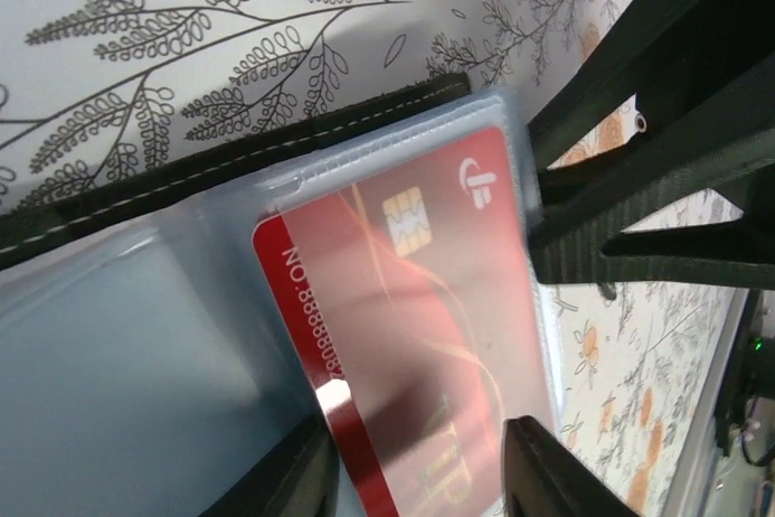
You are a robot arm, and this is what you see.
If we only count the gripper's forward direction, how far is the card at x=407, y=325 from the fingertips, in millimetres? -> 7 millimetres
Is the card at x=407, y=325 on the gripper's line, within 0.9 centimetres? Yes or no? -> no
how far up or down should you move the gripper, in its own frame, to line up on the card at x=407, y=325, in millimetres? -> up: 23 millimetres
